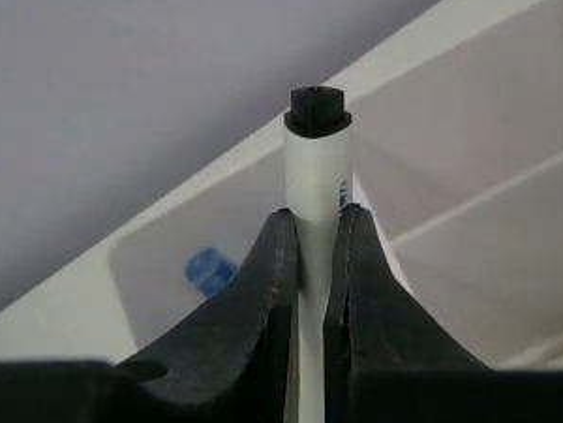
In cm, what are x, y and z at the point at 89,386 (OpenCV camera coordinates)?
(-0.9, 0.8, 3.6)

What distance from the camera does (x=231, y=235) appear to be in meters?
0.27

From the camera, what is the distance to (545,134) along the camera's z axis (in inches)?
10.82

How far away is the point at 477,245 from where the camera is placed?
0.24 m

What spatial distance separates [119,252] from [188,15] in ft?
0.66

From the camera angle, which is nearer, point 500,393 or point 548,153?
point 500,393

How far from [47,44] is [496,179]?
0.26 metres

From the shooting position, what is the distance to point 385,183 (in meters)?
0.27

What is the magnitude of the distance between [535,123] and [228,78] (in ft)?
0.79

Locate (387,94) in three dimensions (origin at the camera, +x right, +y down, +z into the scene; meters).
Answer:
(0.036, -0.039, 0.247)

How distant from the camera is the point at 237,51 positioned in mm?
456

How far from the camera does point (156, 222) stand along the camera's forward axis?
270 mm

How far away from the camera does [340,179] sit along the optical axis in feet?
0.44

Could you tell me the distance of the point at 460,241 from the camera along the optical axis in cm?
23.8

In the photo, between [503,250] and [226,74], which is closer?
[503,250]

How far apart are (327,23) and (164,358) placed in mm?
404

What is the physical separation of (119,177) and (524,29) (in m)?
0.32

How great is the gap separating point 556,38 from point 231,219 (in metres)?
0.13

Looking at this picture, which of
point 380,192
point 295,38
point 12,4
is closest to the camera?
point 380,192

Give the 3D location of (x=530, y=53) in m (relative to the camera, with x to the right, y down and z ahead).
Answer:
(0.086, -0.054, 0.245)

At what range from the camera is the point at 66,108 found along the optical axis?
44.8 centimetres

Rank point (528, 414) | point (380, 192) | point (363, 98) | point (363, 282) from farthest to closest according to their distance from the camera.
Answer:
point (380, 192)
point (363, 98)
point (363, 282)
point (528, 414)

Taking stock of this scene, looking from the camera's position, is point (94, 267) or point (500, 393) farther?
point (94, 267)
